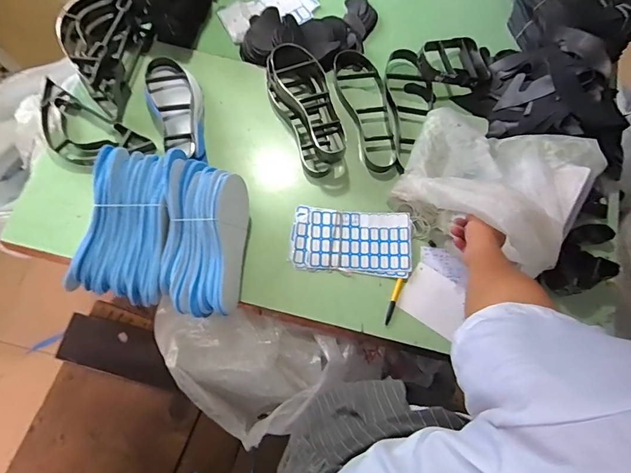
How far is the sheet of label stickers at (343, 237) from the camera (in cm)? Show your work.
Edges: (290, 237), (411, 247)
True size ≈ 24.6 cm
Size in the image = √((411 − 290)² + (247 − 237)²) = 121 px
Focal length ≈ 420 px
Depth = focal length × true size ÷ size in the image = 420 × 24.6 ÷ 121 = 85.4 cm
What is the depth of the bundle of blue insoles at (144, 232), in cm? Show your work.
Edges: (71, 260), (239, 294)
True size ≈ 32.4 cm
Size in the image = √((239 − 71)² + (294 − 260)²) = 171 px
Depth = focal length × true size ÷ size in the image = 420 × 32.4 ÷ 171 = 79.6 cm
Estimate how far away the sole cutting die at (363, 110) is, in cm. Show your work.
Edges: (345, 51), (391, 170)
True size ≈ 28.4 cm
Size in the image = √((391 − 345)² + (170 − 51)²) = 128 px
Depth = focal length × true size ÷ size in the image = 420 × 28.4 ÷ 128 = 93.2 cm
